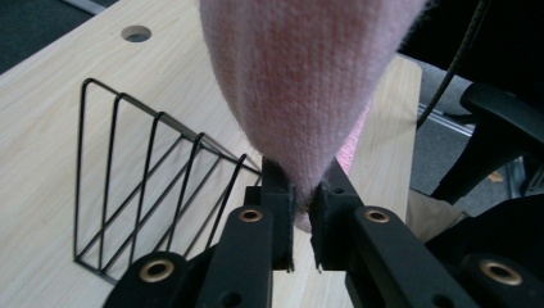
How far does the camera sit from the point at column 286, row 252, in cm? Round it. around 8 centimeters
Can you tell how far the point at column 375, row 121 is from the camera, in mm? around 475 millimeters
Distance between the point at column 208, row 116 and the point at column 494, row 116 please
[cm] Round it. around 50 centimeters
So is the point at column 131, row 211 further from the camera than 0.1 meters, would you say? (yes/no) yes
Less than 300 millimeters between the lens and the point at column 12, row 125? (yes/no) no
